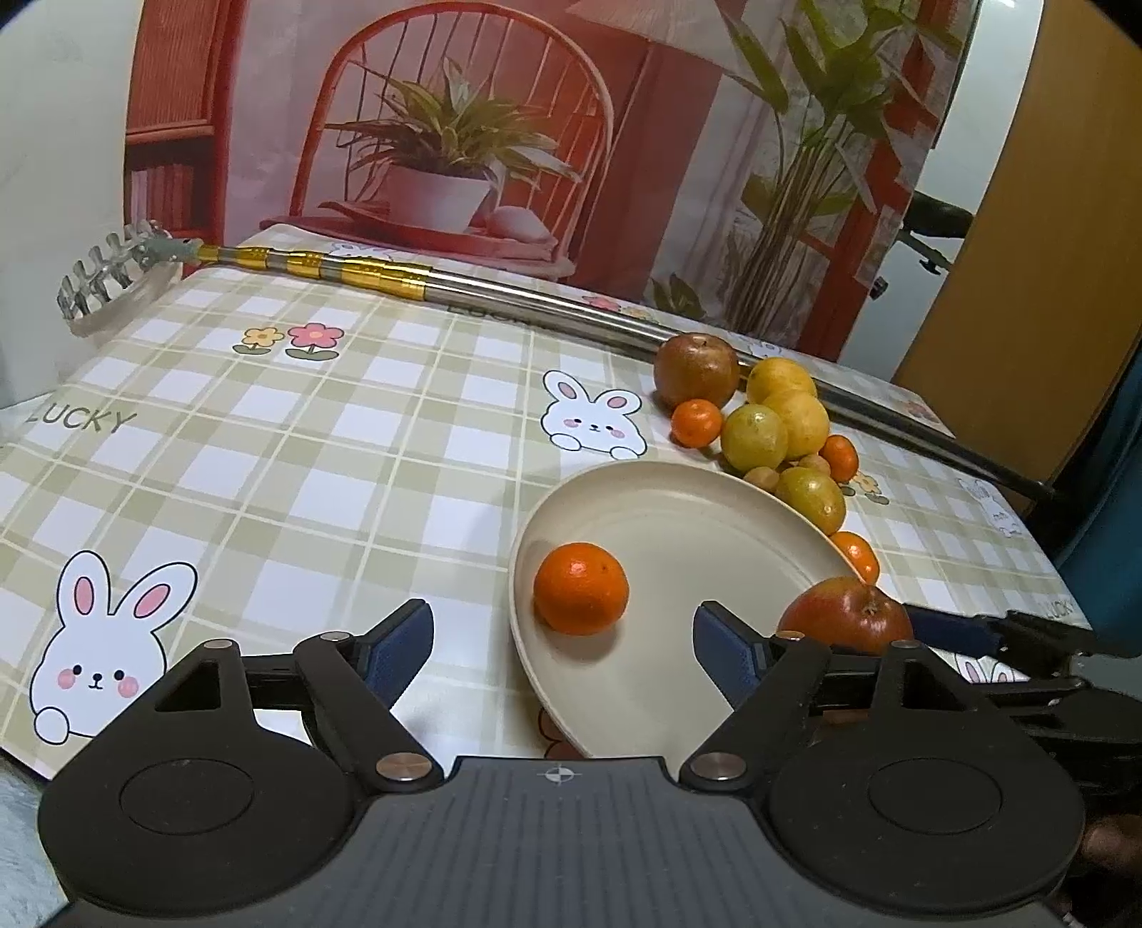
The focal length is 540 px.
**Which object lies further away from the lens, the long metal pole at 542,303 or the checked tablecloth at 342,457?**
the long metal pole

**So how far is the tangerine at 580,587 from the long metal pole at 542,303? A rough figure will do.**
approximately 297 mm

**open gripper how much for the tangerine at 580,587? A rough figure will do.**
approximately 39 mm

